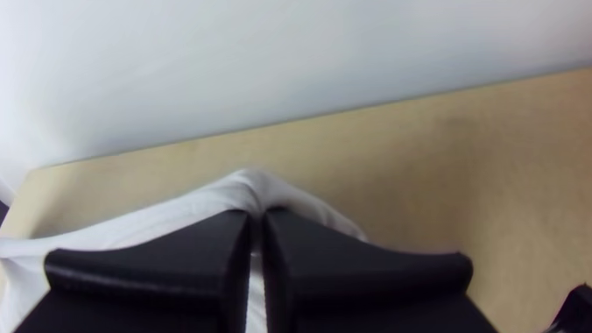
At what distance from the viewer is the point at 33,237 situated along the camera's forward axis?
370 mm

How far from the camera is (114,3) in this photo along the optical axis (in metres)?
0.244

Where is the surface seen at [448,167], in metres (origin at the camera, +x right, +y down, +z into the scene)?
(0.126, 0.004, 0.225)

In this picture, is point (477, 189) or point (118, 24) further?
point (118, 24)

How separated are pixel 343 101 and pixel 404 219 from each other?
169 mm

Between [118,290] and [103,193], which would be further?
[103,193]

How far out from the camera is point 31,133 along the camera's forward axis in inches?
17.03

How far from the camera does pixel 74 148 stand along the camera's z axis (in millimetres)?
456

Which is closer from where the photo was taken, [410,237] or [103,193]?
[410,237]

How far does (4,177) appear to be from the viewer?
0.645 m

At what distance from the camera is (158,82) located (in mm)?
332

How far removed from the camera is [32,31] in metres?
0.259

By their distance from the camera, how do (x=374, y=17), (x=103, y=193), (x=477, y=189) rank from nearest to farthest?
1. (x=477, y=189)
2. (x=374, y=17)
3. (x=103, y=193)

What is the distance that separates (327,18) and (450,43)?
0.133 m

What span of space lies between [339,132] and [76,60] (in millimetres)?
347

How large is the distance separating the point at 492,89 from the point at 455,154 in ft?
0.306

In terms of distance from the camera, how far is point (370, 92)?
0.324 m

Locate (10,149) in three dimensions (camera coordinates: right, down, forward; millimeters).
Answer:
(-705, -16, 495)

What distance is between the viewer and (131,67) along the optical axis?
1.027 ft

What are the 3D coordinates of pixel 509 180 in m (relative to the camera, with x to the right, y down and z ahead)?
(0.171, 0.016, 0.196)

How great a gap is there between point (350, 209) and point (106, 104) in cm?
35.9

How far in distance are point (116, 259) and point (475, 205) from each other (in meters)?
0.228

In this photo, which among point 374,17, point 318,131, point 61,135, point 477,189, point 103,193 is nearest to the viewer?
point 477,189
